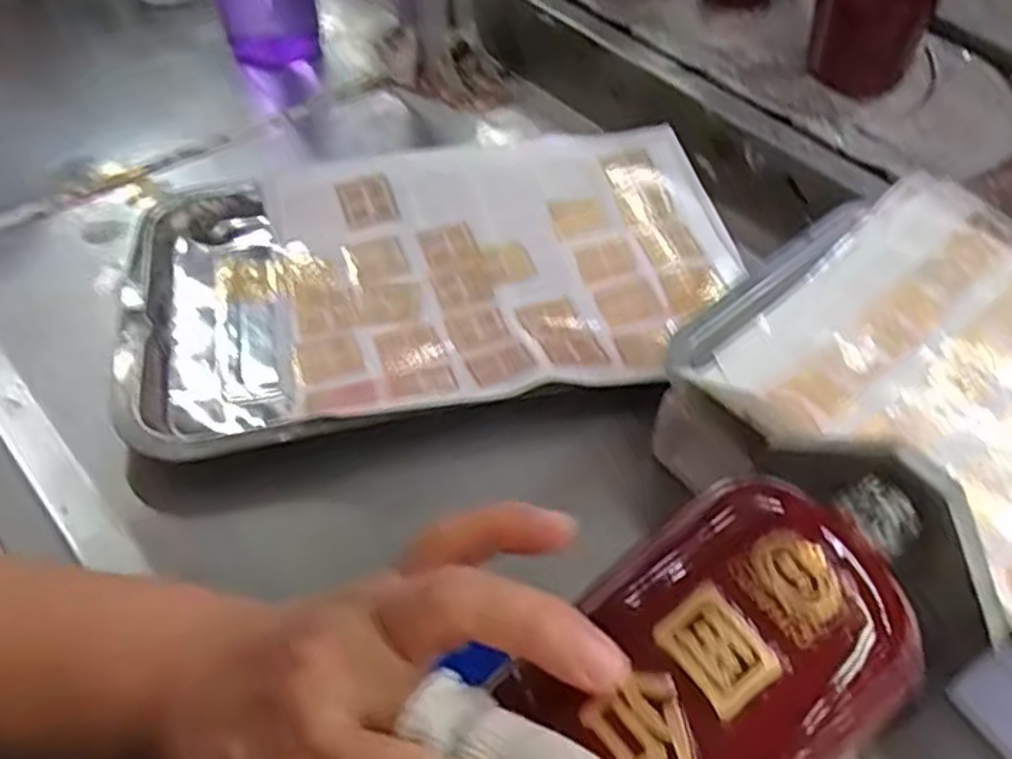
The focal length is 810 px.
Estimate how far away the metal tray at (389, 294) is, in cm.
47.2
